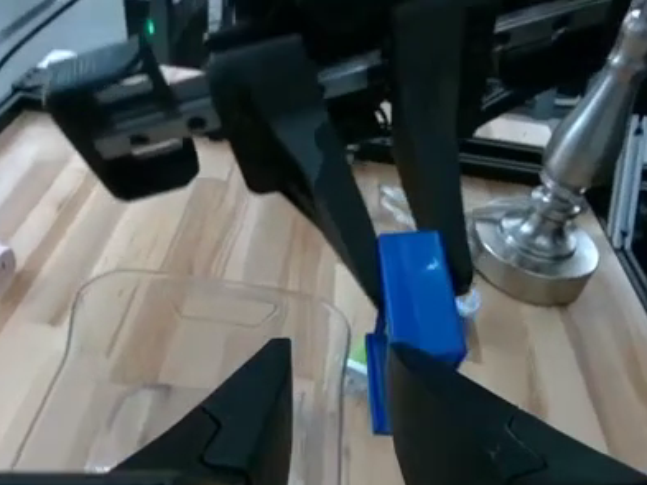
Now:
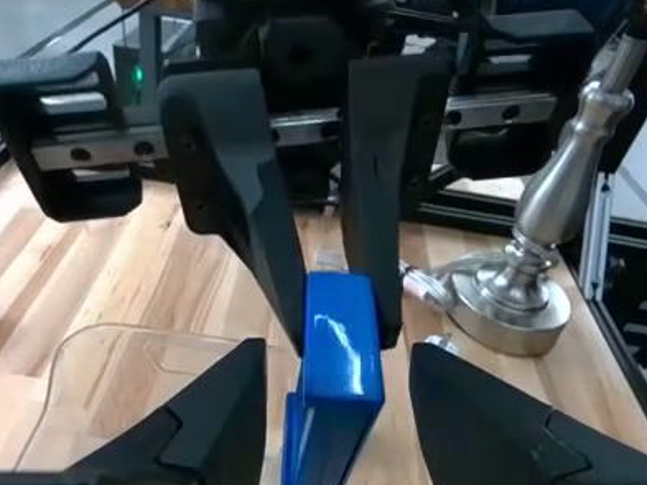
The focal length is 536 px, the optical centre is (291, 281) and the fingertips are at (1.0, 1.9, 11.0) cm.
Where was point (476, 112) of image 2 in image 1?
[526, 29]
